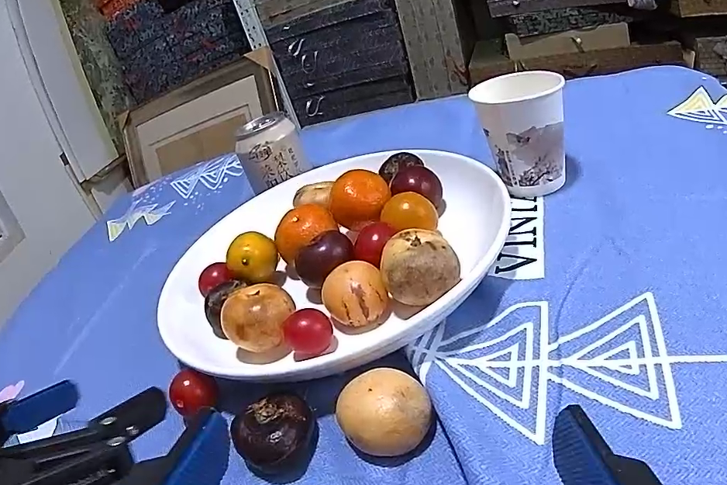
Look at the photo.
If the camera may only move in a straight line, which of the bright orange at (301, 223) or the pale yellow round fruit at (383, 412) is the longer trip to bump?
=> the bright orange
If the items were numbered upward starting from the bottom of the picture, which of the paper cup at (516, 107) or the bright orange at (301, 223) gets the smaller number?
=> the bright orange
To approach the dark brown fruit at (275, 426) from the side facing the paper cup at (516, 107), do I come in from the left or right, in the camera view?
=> right
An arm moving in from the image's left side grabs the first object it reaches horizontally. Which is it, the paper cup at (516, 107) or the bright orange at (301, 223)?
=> the bright orange
